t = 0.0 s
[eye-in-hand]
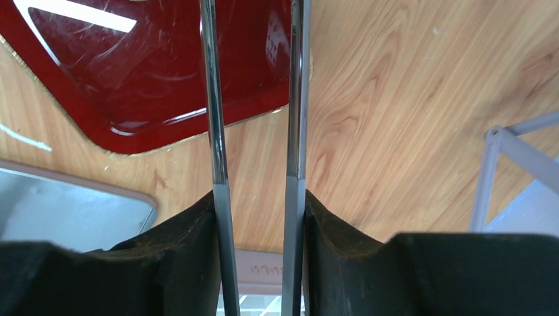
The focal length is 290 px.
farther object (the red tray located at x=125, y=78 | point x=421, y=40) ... Point x=421, y=40
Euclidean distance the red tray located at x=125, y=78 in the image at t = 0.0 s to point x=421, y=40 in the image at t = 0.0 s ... 23 centimetres
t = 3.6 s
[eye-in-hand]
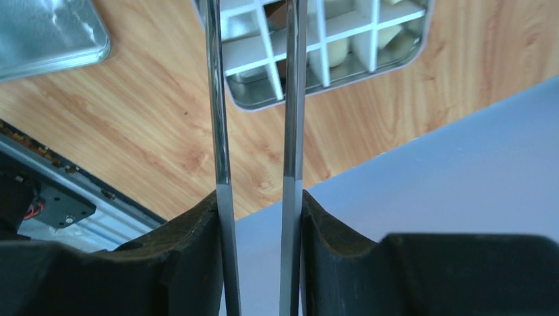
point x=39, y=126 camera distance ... 30 centimetres
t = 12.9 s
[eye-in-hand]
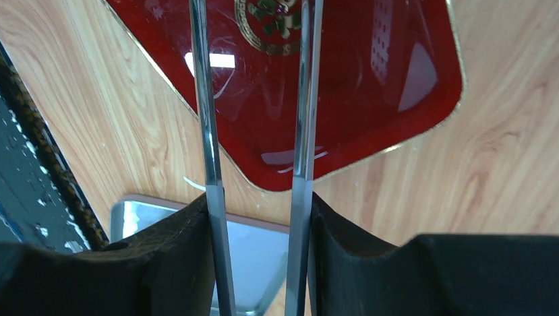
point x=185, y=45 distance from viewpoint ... 19 centimetres
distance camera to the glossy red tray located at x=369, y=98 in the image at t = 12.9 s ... 21 centimetres
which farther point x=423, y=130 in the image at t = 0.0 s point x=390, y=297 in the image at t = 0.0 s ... Point x=423, y=130 in the image at t = 0.0 s
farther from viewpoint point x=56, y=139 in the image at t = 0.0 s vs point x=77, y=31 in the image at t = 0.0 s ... Point x=56, y=139 in the image at t = 0.0 s
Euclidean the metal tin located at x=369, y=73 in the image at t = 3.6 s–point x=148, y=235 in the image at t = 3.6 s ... 25 centimetres
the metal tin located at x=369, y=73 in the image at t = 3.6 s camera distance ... 27 centimetres
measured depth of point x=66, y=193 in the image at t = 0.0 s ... 24 centimetres
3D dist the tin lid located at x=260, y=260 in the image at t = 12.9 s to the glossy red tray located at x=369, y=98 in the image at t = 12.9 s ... 21 centimetres
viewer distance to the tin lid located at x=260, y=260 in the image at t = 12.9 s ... 32 centimetres
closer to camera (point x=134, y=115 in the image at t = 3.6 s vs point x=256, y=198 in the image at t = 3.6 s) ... Point x=134, y=115 in the image at t = 3.6 s
